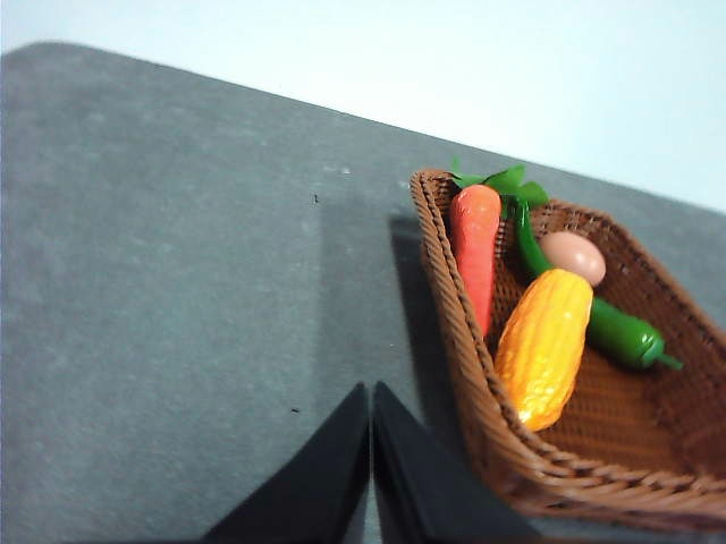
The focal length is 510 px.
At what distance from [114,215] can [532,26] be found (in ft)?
1.885

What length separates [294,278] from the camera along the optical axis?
367 mm

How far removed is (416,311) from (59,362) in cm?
22.2

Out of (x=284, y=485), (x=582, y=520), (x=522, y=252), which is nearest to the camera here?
(x=284, y=485)

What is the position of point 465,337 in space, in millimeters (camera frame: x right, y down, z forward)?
(46, 32, 252)

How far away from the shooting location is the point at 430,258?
1.063 feet

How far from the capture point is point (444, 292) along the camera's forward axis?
288 millimetres

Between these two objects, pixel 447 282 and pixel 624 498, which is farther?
pixel 447 282

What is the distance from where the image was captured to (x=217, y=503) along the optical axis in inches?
8.63

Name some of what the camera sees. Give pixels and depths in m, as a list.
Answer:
- corn (546, 345): 0.284 m
- egg (573, 257): 0.416 m
- carrot (477, 244): 0.370 m
- green pepper (618, 331): 0.349 m

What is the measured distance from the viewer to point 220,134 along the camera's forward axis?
540mm

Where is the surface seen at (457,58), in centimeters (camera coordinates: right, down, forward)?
(11.5, -28.8, 69.4)

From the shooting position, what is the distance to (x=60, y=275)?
30.4 centimetres

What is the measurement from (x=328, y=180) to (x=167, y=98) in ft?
0.726

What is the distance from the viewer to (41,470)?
0.210 metres

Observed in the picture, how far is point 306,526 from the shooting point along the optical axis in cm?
6.9

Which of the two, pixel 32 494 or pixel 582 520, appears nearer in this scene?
pixel 32 494

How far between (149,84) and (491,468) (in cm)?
57.2
